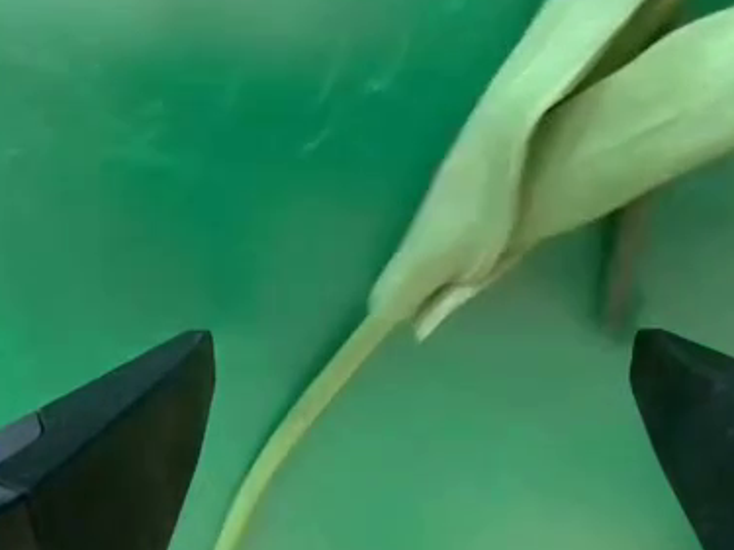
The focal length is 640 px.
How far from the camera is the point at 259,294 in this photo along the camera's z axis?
0.119 m

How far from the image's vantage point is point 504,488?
0.450 feet

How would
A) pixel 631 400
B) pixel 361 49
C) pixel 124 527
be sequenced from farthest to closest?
pixel 631 400, pixel 361 49, pixel 124 527

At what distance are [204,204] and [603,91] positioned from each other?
0.067m

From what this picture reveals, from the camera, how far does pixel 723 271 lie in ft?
0.354

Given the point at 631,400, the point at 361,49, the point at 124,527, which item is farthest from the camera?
the point at 631,400

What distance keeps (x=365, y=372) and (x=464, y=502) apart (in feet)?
0.133

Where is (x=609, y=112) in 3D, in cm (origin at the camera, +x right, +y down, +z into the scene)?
(3.4, -2.3, 8.8)

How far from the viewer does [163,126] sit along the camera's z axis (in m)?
0.105

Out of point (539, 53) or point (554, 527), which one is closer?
point (539, 53)

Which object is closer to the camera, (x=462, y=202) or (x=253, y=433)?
(x=462, y=202)

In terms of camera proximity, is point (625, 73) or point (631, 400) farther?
point (631, 400)

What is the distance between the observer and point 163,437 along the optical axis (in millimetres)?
84

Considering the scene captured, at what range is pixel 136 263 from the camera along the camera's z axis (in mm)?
118

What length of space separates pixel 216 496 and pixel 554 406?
0.255 feet

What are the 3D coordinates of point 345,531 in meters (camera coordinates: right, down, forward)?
(-0.005, 0.059, 0.148)

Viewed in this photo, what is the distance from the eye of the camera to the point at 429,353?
12.1 centimetres

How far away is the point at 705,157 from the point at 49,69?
100 mm

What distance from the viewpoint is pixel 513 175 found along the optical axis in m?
0.095

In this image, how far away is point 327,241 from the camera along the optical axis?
0.368 feet

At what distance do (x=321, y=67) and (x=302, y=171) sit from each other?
1.7 cm

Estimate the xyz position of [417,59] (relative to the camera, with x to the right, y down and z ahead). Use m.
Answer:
(0.008, -0.033, 0.096)
